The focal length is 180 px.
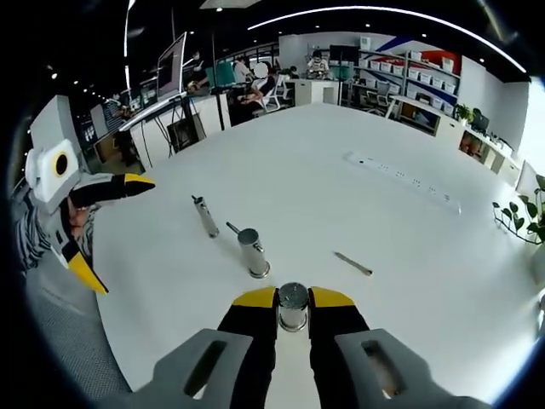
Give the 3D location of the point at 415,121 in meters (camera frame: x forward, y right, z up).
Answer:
(3.258, 3.313, 2.196)

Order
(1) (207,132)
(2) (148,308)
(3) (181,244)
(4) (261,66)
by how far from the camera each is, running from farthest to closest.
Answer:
(4) (261,66) > (1) (207,132) > (3) (181,244) > (2) (148,308)

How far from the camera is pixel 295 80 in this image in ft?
9.432

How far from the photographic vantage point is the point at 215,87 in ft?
4.575

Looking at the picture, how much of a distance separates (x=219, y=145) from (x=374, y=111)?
4592mm

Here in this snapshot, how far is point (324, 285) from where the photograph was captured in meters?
0.184

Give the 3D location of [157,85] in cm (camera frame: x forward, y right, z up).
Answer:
(55.3, -60.4, 59.1)

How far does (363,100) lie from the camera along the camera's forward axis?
392.7 centimetres

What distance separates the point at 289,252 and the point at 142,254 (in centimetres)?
23.1

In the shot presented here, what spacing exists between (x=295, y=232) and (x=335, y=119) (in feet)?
1.917

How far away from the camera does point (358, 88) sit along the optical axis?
3.919 meters

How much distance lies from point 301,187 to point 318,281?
17.5 cm

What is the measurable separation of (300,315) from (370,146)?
48.2 cm

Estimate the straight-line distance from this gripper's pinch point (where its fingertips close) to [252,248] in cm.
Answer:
5.2

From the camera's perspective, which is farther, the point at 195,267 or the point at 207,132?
the point at 207,132

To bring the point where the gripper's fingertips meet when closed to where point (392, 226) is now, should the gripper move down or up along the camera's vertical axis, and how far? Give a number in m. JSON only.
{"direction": "up", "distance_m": 0.035}

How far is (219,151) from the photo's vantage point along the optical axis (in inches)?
17.78

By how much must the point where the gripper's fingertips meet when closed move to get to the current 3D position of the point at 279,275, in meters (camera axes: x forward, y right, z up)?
(0.072, -0.008, -0.015)

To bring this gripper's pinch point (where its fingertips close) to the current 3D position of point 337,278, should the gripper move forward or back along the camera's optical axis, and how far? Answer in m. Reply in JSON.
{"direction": "forward", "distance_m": 0.064}

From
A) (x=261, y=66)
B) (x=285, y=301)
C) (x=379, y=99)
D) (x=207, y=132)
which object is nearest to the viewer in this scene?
(x=285, y=301)

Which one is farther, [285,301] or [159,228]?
[159,228]

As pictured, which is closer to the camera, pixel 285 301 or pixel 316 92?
pixel 285 301

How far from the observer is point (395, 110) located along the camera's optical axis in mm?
3477

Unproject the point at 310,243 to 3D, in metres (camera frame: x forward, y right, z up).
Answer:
(0.229, 0.035, -0.045)

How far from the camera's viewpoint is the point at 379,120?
67.8cm

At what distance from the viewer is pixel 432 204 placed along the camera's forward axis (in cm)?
26.7

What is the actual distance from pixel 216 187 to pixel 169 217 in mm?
109
